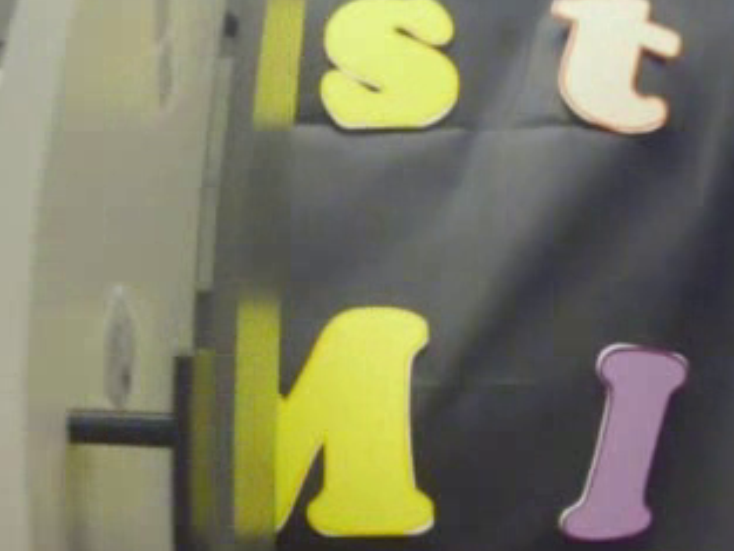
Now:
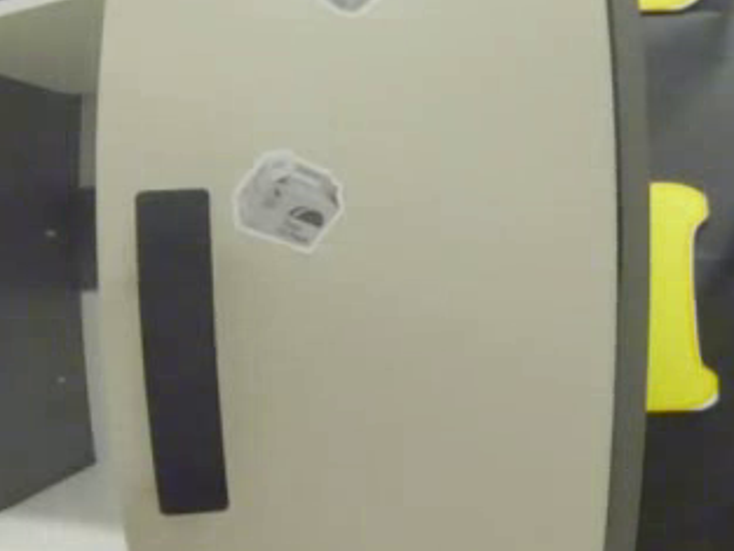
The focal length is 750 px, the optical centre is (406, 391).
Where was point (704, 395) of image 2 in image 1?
[418, 520]
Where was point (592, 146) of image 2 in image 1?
[176, 292]
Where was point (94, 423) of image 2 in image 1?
out of view
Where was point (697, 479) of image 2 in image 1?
out of view
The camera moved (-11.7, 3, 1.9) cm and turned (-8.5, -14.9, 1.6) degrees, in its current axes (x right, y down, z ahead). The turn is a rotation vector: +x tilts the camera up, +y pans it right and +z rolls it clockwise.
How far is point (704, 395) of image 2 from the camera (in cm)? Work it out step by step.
Match in image 1: (418, 520)
Lens distortion: too large to triangulate
Depth ≈ 91.1 cm
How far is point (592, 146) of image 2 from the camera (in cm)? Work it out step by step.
Match in image 1: (176, 292)
Lens distortion: too large to triangulate
Depth ≈ 35.6 cm
